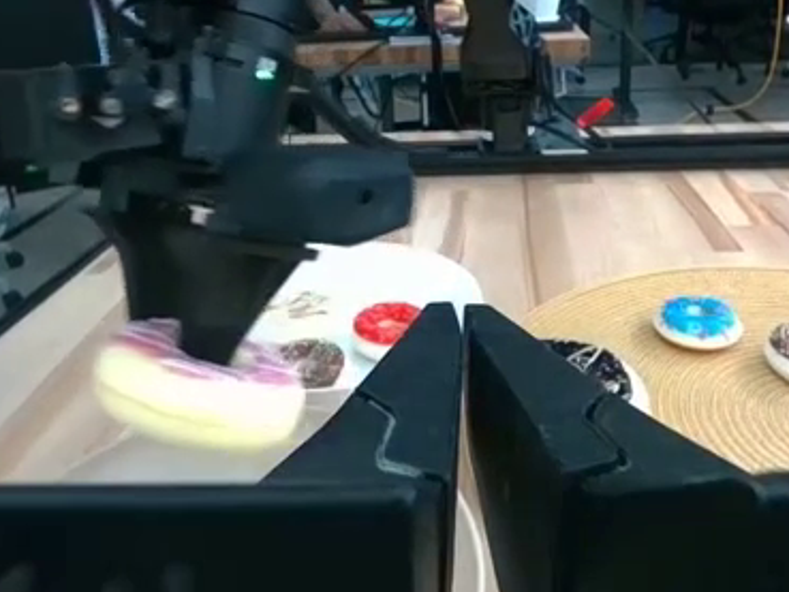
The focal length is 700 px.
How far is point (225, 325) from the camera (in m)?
0.273
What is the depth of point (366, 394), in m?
0.074
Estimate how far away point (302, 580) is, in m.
0.034
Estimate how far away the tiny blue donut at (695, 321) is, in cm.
40.6
